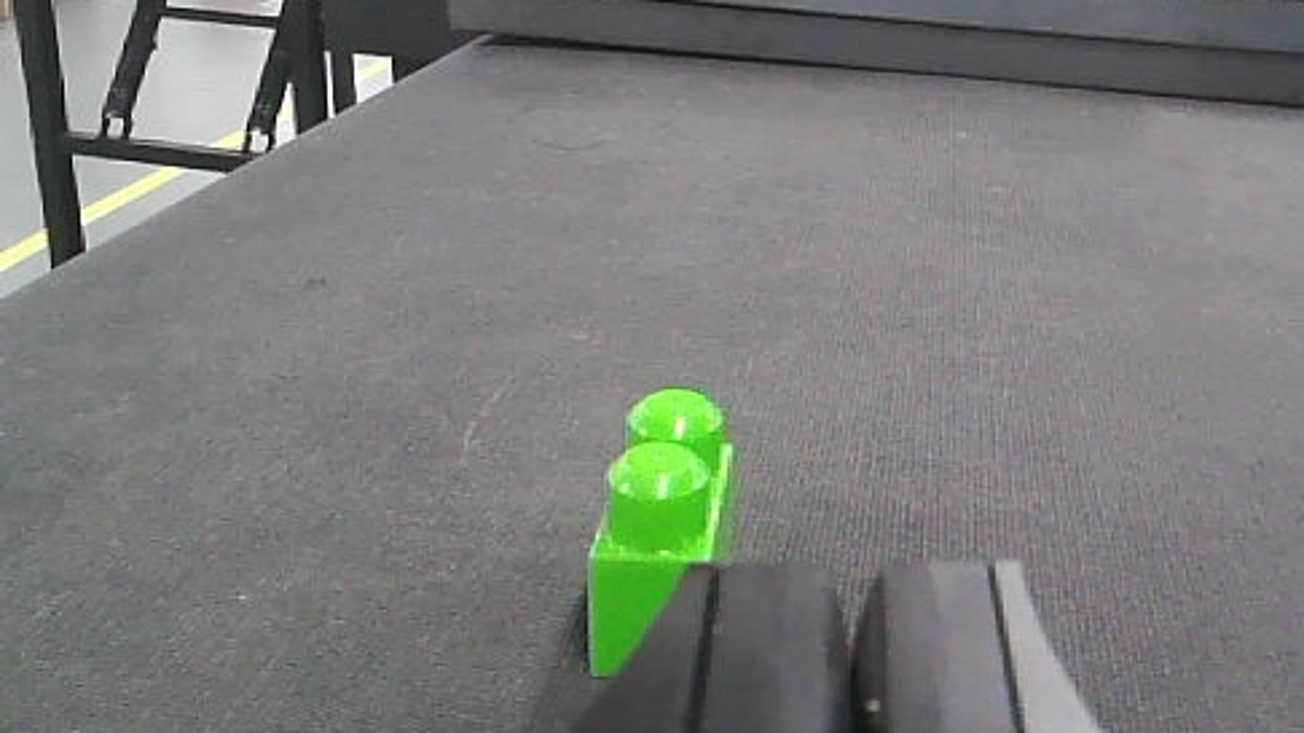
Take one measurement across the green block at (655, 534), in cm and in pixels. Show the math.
Real span ≈ 3.4 cm
Endpoints: (603, 526), (725, 546)
Apparent span = √((725 - 603)² + (546 - 526)²) = 124 px
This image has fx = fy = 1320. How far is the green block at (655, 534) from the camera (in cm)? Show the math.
Distance from the camera = focal length · real span / apparent span = 1320 · 3.4 / 124 = 36.2 cm
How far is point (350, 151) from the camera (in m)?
0.775
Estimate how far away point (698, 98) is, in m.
0.933
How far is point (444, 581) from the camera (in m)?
0.380
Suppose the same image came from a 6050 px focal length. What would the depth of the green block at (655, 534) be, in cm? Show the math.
Distance from the camera = focal length · real span / apparent span = 6050 · 3.4 / 124 = 165.9 cm
